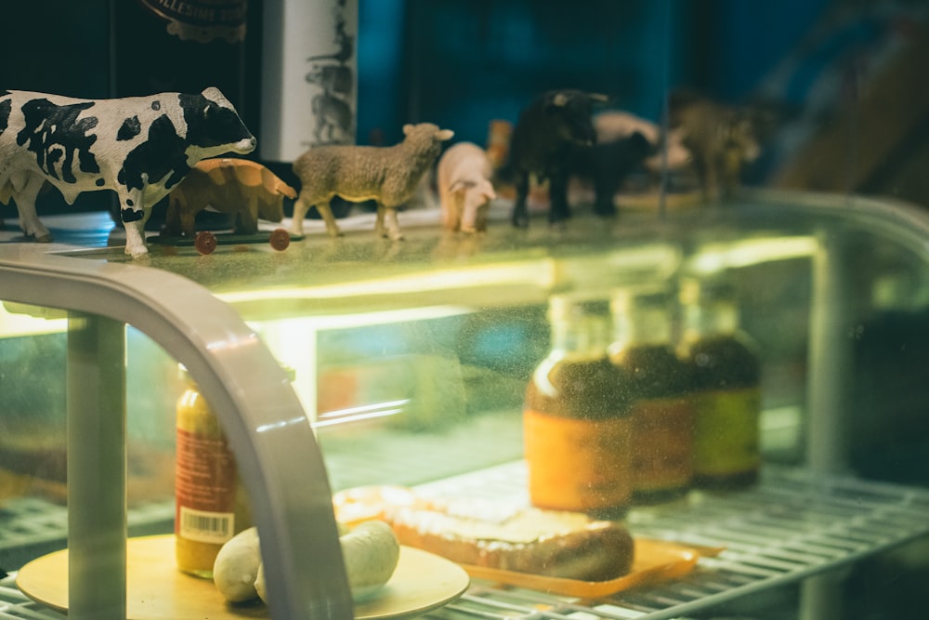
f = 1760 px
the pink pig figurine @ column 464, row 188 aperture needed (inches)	1.3
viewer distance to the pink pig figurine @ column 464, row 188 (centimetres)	110.2
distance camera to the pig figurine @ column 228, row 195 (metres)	0.960
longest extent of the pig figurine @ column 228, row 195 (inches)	2.7
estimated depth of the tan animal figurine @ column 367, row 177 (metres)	1.015
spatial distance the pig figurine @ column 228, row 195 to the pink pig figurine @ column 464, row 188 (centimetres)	19.2
